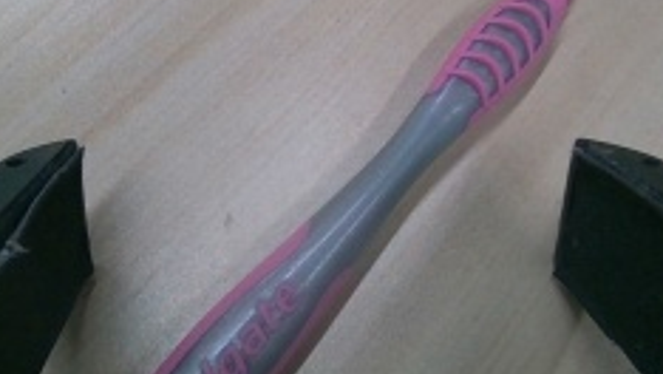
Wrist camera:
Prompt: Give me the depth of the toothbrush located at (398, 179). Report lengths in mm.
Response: Around 102 mm.

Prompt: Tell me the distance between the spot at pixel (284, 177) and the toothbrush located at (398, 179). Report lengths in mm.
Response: Around 22 mm.

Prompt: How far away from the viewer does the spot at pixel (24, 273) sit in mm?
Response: Around 69 mm.

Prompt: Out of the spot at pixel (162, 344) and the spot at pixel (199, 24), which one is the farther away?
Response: The spot at pixel (199, 24).

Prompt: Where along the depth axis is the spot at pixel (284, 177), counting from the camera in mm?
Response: Around 113 mm.

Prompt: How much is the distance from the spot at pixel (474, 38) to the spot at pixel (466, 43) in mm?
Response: Around 2 mm.

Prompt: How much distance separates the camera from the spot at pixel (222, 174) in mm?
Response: Around 112 mm.

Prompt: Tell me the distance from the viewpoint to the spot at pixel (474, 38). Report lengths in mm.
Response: Around 115 mm.

